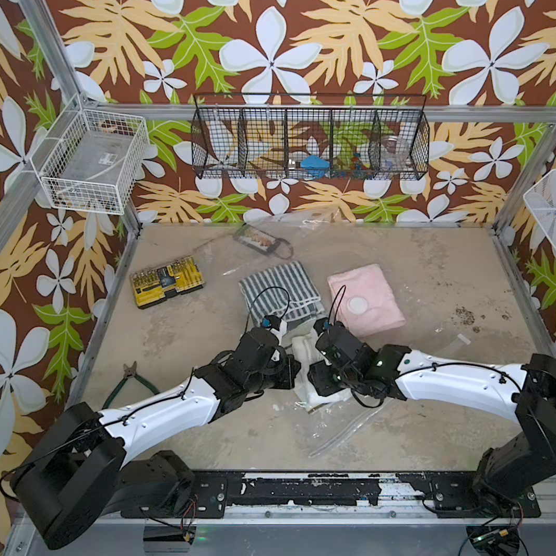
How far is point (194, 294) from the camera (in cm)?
106.0
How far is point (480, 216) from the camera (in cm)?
125.8
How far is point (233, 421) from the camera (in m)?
0.850
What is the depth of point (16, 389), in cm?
74.0
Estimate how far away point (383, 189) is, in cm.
117.2
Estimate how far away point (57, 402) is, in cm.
88.0
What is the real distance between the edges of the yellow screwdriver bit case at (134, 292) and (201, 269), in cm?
18.8
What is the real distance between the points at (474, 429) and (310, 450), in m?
0.365
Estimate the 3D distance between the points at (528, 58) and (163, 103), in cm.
86.5
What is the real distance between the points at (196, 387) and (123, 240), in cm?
79.7
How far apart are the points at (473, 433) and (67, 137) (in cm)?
111.4
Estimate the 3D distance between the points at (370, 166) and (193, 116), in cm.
45.4
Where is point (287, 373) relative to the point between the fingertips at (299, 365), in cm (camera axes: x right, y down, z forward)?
-2.4, -1.2, -10.5
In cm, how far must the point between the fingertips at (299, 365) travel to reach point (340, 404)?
13.5
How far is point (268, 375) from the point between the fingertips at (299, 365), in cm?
14.7
